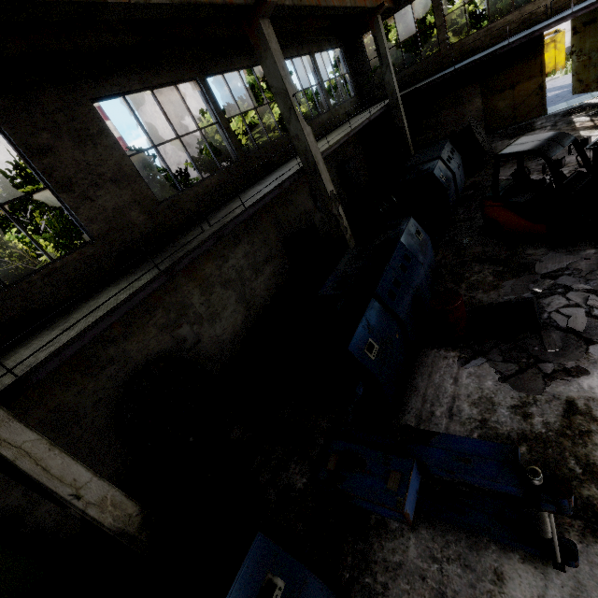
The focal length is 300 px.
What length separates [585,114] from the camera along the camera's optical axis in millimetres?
13555

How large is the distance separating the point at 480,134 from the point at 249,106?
43.8 feet

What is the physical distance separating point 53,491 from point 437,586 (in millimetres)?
4865

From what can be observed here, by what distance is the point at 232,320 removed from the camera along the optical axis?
32.3 feet

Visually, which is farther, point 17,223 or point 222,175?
point 222,175

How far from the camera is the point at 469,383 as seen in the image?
18.2 feet

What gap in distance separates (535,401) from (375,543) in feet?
11.0

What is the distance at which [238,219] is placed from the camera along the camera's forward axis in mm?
7180

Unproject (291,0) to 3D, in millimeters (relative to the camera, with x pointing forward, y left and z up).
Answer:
(8414, 197, 8401)

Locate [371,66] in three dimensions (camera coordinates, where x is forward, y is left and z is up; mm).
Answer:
(17953, -4348, 13942)

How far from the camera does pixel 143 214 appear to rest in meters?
7.78

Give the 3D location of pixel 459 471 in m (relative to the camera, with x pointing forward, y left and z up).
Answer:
(3.08, -1.65, -1.77)

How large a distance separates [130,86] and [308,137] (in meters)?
4.80

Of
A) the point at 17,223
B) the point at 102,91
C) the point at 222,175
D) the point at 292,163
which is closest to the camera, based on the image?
the point at 17,223

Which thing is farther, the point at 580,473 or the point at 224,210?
the point at 224,210

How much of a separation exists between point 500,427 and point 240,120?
20.5m

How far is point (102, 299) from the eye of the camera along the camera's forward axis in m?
5.73

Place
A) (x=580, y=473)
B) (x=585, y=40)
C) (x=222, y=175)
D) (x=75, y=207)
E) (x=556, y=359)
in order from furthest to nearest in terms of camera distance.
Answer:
(x=585, y=40)
(x=222, y=175)
(x=75, y=207)
(x=556, y=359)
(x=580, y=473)

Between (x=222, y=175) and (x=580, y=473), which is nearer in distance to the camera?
(x=580, y=473)

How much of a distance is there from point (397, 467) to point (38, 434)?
4.27 metres

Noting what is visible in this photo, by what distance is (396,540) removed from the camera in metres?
4.16

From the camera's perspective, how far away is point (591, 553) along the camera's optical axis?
3.32m

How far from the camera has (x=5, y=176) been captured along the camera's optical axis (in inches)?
512
